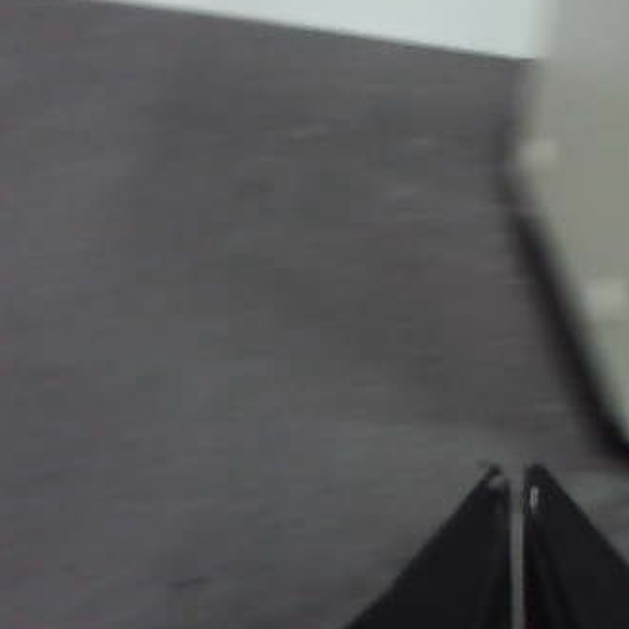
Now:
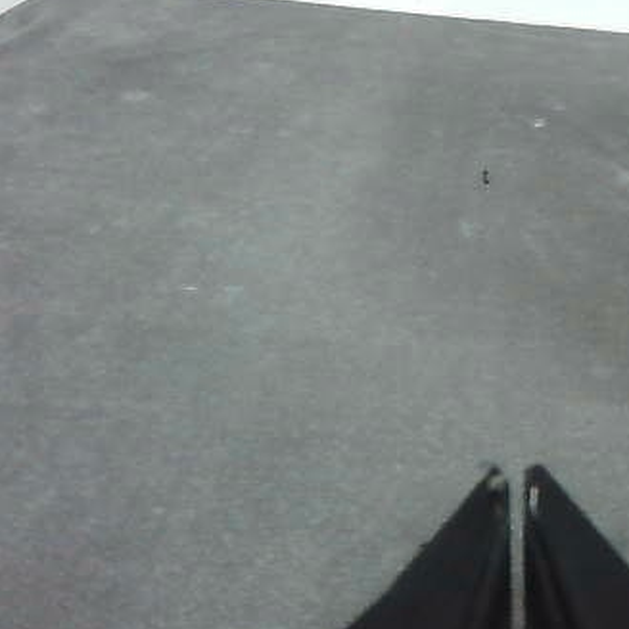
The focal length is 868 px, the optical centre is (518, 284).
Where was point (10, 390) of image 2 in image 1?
out of view
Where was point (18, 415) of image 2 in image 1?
out of view
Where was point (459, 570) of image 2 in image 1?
on the gripper
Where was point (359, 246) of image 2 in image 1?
[114, 264]
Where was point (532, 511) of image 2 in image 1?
on the gripper
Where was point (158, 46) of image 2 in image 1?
out of view
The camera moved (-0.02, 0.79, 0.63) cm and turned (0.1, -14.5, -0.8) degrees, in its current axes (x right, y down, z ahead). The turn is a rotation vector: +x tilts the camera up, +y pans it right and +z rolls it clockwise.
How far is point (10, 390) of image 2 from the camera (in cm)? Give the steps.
In image 1: out of view, so can't triangulate
Depth by eye ≈ 29.6 cm
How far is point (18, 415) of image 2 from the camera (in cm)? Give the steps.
In image 1: out of view, so can't triangulate
Depth by eye ≈ 28.6 cm
